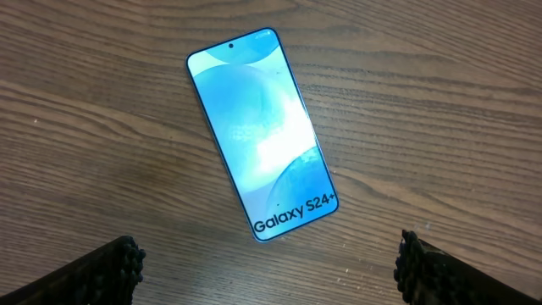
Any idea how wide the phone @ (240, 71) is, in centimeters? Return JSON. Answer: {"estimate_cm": 7.4}
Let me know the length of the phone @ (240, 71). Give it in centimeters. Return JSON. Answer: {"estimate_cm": 15.6}
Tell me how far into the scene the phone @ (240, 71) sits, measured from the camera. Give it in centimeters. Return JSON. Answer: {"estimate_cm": 21.1}
